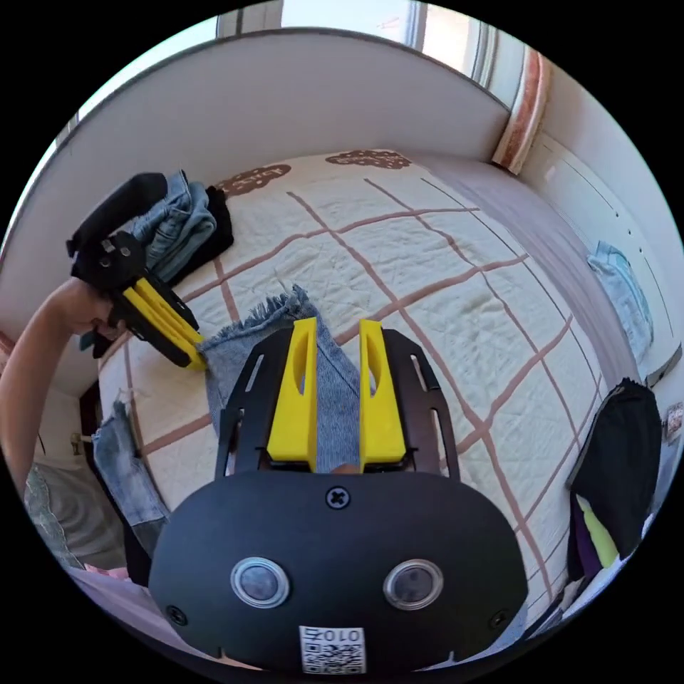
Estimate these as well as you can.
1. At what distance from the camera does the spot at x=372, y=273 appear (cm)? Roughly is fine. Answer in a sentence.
The z-distance from the camera to the spot at x=372, y=273 is 23cm.
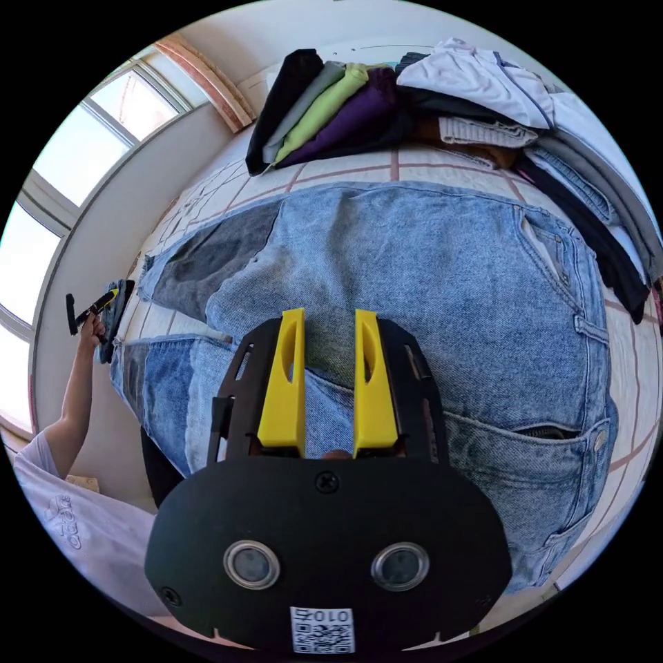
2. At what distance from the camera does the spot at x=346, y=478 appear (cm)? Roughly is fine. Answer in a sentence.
The z-distance from the camera to the spot at x=346, y=478 is 5cm.
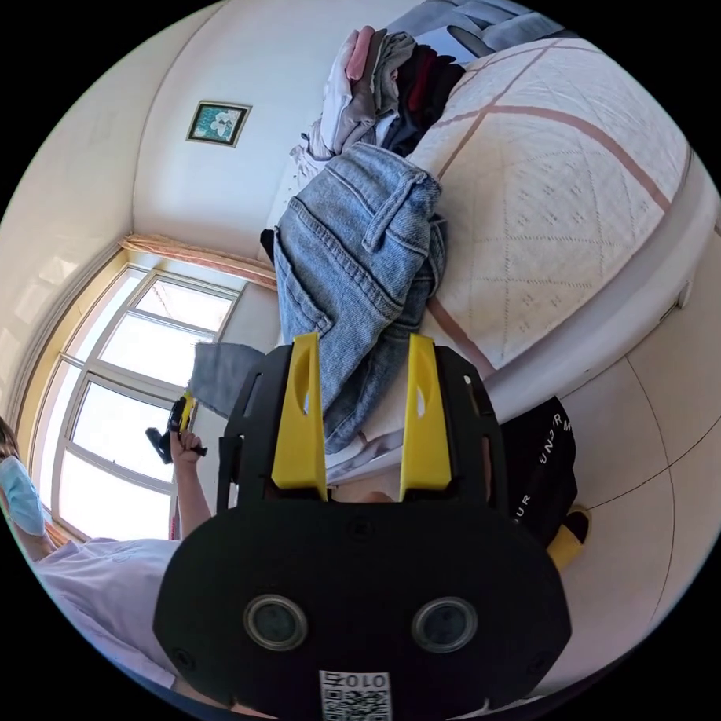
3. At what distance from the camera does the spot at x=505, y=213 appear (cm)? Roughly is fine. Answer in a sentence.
The z-distance from the camera to the spot at x=505, y=213 is 12cm.
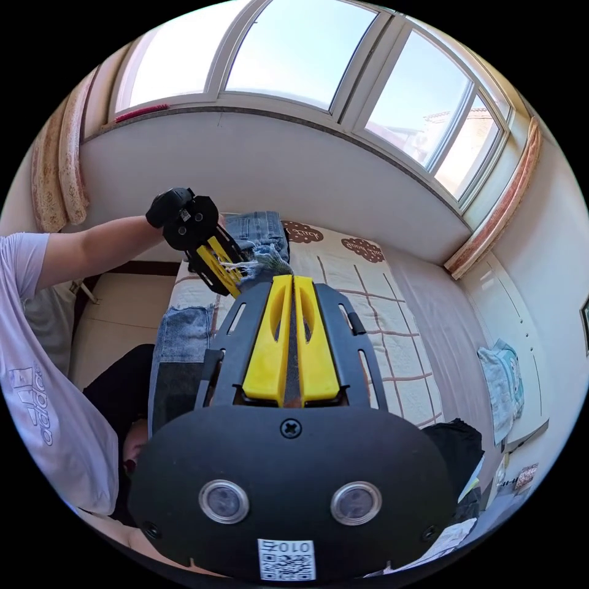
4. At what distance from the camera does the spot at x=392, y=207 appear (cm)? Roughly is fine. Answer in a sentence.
The z-distance from the camera to the spot at x=392, y=207 is 79cm.
